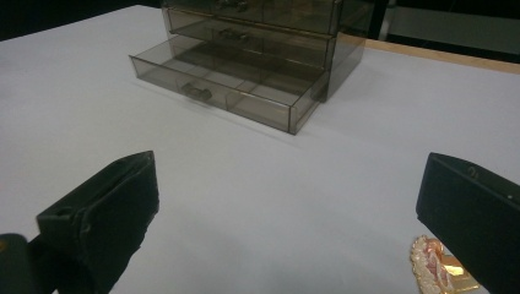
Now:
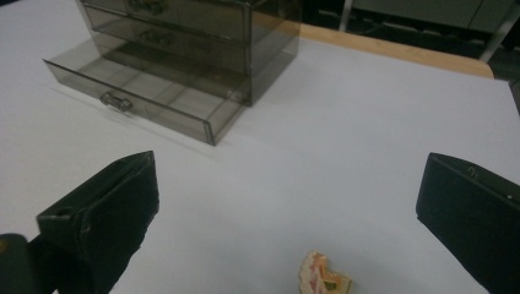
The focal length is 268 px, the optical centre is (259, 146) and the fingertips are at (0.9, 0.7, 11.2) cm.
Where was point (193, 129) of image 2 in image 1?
[270, 119]
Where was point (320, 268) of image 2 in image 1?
[437, 253]
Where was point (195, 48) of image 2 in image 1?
[273, 44]
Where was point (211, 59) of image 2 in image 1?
[288, 54]
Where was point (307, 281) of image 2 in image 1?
[423, 264]
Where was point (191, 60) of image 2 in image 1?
[267, 57]
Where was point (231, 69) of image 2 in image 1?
[307, 64]
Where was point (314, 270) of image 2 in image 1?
[430, 254]
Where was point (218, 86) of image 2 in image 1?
[292, 82]
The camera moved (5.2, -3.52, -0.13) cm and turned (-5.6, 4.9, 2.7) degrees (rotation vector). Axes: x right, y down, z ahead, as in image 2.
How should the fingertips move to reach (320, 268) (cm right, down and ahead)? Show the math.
Match in image 1: (437, 253)
Lens distortion: small
Without the rotation = (437, 253) rotated by (5.6, -4.9, -2.7) degrees = (405, 212)
Parallax in x = 405 - 320 = 85 px
Pixels from centre = 405 - 259 = 146 px
Depth = (focal length * move right - pixels from centre * move ahead) / parallax = (268 * 5.2 - 146 * (-0.13)) / 85 = (1393.6 - (-18.98)) / 85 = 1412.58 / 85 = 16.6 cm
Right of the camera = (x - centre x) * depth / focal length = (320 - 259) * 16.6 / 268 = 3.8 cm
Down from the camera = (y - centre y) * depth / focal length = (268 - 146) * 16.6 / 268 = 7.6 cm
Offset = (right, down, depth) - fingertips = (3.8, 7.6, 16.6) - (0.9, 0.7, 11.2) = (2.9, 6.9, 5.4) cm
Would the fingertips close on that exact spot? no
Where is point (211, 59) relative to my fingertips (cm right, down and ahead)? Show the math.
Match in image 1: (288, 54)
Lens distortion: small
Without the rotation = (288, 54) rotated by (5.6, -4.9, -2.7) degrees = (261, 23)
Parallax in x = 261 - 211 = 50 px
Pixels from centre = 261 - 259 = 2 px
Depth = (focal length * move right - pixels from centre * move ahead) / parallax = (268 * 5.2 - 2 * (-0.13)) / 50 = (1393.6 - (-0.26)) / 50 = 1393.86 / 50 = 27.9 cm
Right of the camera = (x - centre x) * depth / focal length = (211 - 259) * 27.9 / 268 = -5.0 cm
Down from the camera = (y - centre y) * depth / focal length = (59 - 146) * 27.9 / 268 = -9.1 cm
Offset = (right, down, depth) - fingertips = (-5.0, -9.1, 27.9) - (0.9, 0.7, 11.2) = (-5.9, -9.8, 16.7) cm
Would the fingertips close on that exact spot? no
